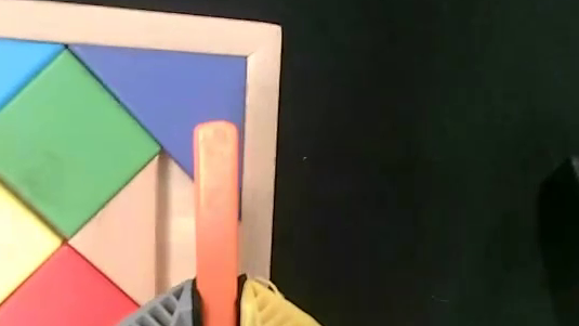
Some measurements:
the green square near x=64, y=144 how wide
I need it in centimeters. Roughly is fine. 4 centimeters
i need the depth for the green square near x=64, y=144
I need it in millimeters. 135 millimeters
